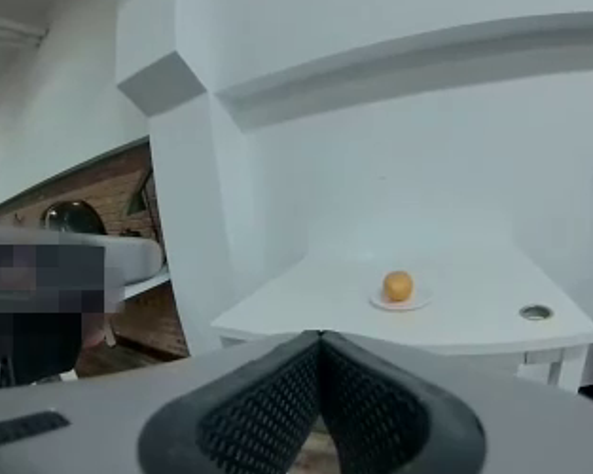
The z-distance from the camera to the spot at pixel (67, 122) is 1638 mm.
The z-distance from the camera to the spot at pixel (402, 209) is 985 mm.
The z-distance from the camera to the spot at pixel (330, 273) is 935 mm.
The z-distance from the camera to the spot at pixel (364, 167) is 1009 mm.
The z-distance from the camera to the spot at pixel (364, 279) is 828 mm.
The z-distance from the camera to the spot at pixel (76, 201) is 1266 mm.
